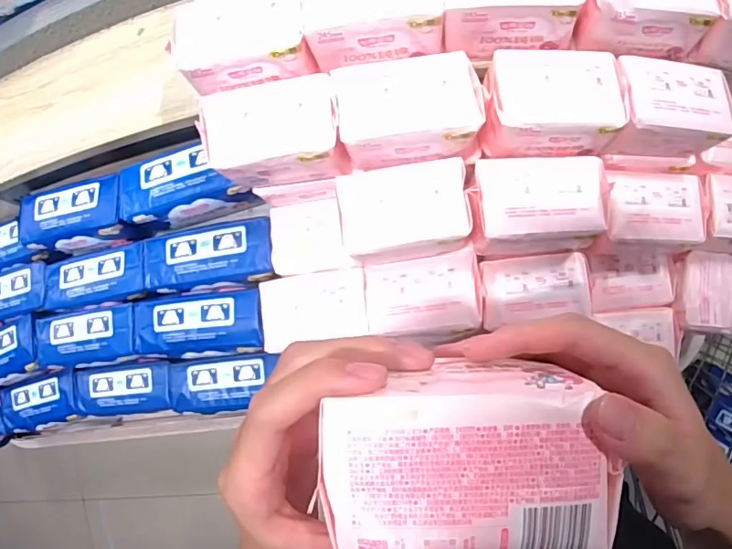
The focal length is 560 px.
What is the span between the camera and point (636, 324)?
0.532 meters

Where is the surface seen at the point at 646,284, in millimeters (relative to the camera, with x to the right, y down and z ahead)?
(292, 1, 539)

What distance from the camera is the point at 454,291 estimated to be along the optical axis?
19.39 inches

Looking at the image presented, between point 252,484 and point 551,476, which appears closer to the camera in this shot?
point 551,476

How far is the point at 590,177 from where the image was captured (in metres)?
0.430

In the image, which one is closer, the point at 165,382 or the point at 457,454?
the point at 457,454

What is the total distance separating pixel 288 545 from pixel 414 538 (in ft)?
0.201

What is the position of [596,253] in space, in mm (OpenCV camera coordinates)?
(233, -28, 541)

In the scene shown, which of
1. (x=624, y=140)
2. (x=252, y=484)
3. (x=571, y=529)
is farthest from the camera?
(x=624, y=140)

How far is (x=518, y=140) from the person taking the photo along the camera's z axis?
41.8cm

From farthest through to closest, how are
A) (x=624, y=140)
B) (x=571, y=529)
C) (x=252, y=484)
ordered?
1. (x=624, y=140)
2. (x=252, y=484)
3. (x=571, y=529)

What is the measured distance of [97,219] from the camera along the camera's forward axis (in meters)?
0.532

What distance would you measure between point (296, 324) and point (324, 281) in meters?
0.048

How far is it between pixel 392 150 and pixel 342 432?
29.3 centimetres

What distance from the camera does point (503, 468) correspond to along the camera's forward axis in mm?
171

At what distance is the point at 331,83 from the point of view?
0.417 metres

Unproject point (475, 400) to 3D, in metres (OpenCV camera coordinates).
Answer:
(0.035, 0.040, 0.175)

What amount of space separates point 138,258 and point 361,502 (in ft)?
1.550

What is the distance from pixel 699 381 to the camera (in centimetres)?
80.8

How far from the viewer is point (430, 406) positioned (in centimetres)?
17.5

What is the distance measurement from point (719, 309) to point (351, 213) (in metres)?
0.389

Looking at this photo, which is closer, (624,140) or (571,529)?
(571,529)

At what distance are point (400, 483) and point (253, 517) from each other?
0.207ft
